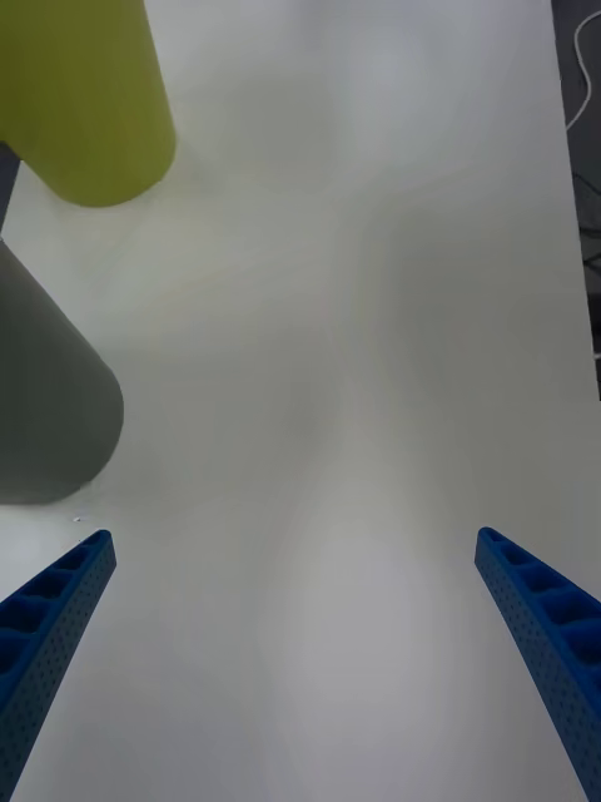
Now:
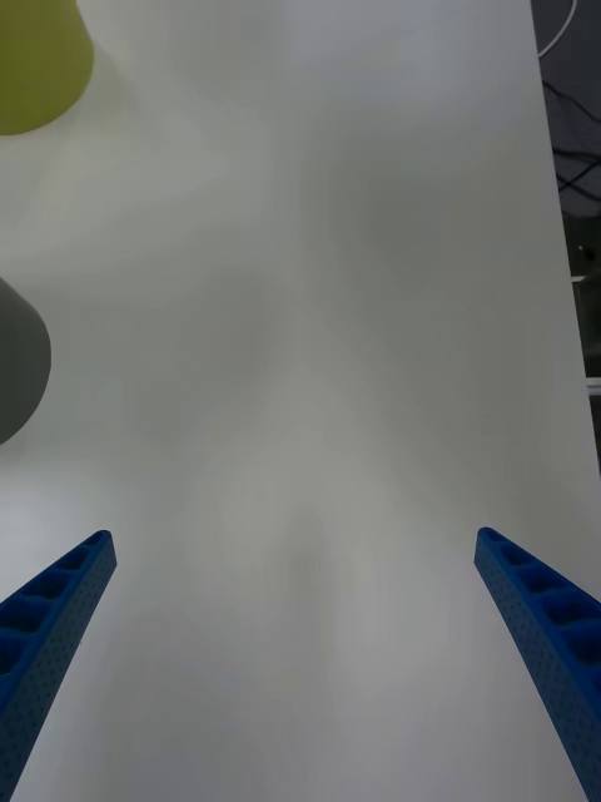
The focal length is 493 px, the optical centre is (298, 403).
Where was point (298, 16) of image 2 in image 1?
[361, 124]
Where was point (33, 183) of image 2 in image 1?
[114, 252]
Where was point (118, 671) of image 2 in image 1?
[170, 717]
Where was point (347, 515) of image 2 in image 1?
[389, 583]
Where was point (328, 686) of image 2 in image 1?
[366, 744]
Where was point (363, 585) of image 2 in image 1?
[402, 650]
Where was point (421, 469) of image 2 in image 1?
[458, 544]
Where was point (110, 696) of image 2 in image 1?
[162, 740]
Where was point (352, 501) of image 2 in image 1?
[394, 570]
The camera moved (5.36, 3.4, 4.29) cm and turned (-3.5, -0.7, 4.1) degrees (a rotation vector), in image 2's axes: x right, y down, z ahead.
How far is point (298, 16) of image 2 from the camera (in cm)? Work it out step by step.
Match in image 1: (361, 124)
Lens distortion: small
Without the rotation = (361, 124) rotated by (3.5, 0.7, -4.1) degrees = (348, 78)
Shift in y = 78 - 16 = 62 px
Pixels from centre = 78 - 403 = -325 px
Depth = (focal length × move down - pixels from centre × move ahead) / shift = (493 × 3.4 - (-325) × 4.29) / 62 = (1676.2 - (-1394.25)) / 62 = 3070.45 / 62 = 49.5 cm
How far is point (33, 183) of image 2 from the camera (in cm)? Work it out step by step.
Match in image 1: (114, 252)
Lens distortion: small
Without the rotation = (114, 252) rotated by (3.5, 0.7, -4.1) degrees = (106, 233)
Shift in x = 106 - 33 = 73 px
Pixels from centre = 106 - 298 = -192 px
Depth = (focal length × move right - pixels from centre × move ahead) / shift = (493 × 5.36 - (-192) × 4.29) / 73 = (2642.48 - (-823.68)) / 73 = 3466.16 / 73 = 47.5 cm
